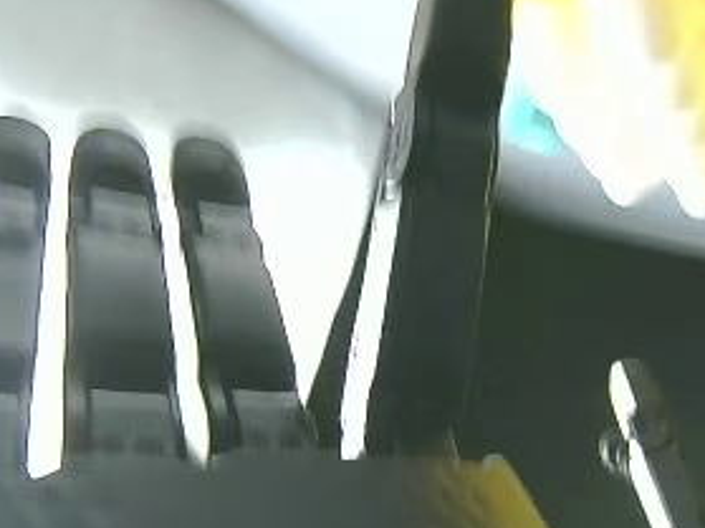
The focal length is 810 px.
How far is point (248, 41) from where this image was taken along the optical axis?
538 millimetres

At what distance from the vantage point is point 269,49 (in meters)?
0.551

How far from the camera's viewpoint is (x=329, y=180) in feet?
2.014

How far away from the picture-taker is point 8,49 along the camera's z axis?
0.439 m

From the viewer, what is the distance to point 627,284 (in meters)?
0.708
